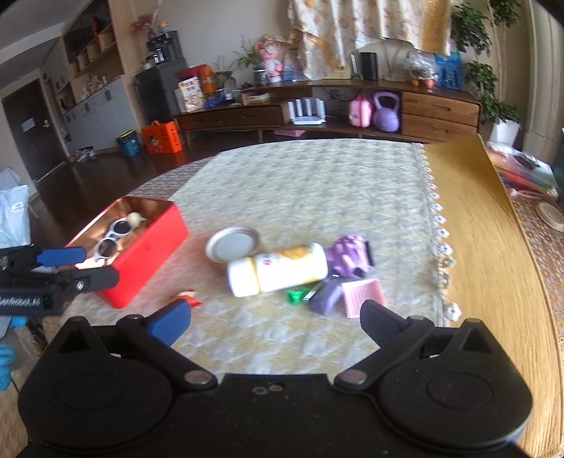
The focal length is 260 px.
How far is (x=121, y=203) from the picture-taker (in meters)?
0.46

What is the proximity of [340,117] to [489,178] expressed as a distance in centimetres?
160.2

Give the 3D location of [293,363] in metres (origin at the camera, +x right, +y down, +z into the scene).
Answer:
(0.016, 0.119, 0.237)

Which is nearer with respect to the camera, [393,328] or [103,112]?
[393,328]

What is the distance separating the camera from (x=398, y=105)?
1353mm

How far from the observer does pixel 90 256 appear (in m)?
0.41

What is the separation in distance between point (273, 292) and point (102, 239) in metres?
0.33

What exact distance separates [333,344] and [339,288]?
62mm

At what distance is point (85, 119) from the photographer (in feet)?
9.65

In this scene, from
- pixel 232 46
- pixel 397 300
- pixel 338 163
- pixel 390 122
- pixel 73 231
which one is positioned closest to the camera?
pixel 397 300

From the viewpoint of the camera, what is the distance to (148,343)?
0.225 feet

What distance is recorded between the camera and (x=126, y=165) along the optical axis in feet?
7.91

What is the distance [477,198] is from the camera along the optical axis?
38.0 cm

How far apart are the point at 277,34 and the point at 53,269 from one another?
2.17 metres

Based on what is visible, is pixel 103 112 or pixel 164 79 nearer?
pixel 164 79

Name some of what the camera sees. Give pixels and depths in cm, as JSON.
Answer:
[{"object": "bottle", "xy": [279, 270], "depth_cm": 28.4}]

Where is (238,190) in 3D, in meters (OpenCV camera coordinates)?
(-0.076, -0.101, 0.514)

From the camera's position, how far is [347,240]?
0.955 ft
